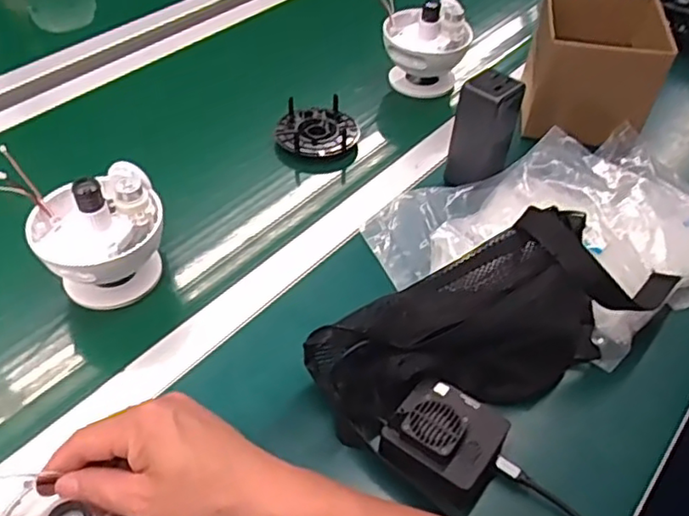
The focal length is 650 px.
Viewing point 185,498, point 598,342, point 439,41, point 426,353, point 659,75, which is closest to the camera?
point 185,498

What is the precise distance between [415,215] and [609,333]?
0.703 ft

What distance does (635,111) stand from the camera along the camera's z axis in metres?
0.693

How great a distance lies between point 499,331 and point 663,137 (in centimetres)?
45.9

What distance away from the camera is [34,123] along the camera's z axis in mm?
841

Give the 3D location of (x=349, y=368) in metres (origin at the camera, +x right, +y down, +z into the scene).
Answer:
(0.004, 0.087, 0.510)

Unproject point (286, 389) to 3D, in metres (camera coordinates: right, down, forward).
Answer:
(-0.049, 0.113, 0.550)

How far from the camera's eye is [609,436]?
1.788 feet

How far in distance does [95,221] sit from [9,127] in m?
0.357

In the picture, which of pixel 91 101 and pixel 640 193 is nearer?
pixel 640 193

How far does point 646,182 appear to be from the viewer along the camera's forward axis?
67.7cm

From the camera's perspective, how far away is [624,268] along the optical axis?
0.609 m

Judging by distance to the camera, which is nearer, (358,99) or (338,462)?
(338,462)

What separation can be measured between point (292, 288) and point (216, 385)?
0.121 m

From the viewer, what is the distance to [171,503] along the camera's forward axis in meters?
0.340

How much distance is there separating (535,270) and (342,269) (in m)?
0.190

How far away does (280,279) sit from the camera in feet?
2.074

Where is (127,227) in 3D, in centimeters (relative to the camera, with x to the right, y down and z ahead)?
(-19.6, -2.7, 57.7)

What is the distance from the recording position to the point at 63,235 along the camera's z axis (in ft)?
1.868

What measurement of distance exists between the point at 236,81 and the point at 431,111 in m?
0.285

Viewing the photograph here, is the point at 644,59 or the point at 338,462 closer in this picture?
the point at 338,462

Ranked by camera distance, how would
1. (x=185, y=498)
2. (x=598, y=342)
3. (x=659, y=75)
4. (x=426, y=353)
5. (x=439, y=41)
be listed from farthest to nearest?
(x=439, y=41) > (x=659, y=75) > (x=598, y=342) > (x=426, y=353) > (x=185, y=498)

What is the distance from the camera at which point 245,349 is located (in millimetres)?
581
